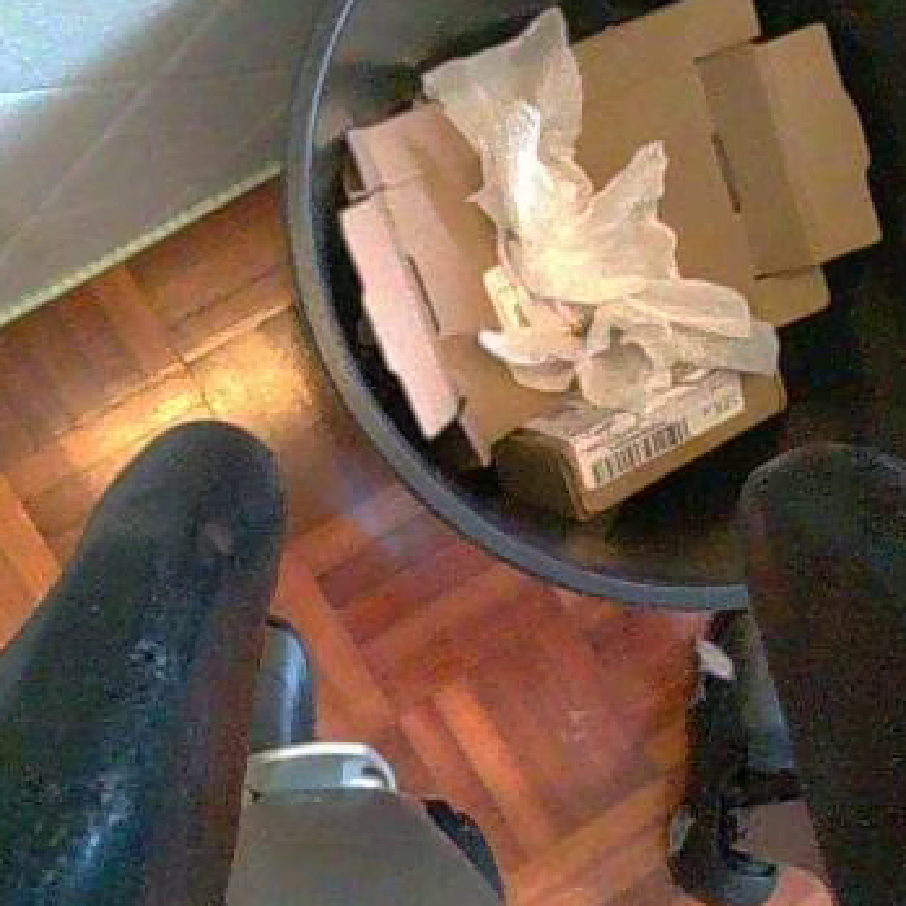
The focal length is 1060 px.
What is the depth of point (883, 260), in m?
0.459
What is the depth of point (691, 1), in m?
0.444
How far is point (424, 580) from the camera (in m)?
0.639
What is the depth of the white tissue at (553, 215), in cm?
45.6
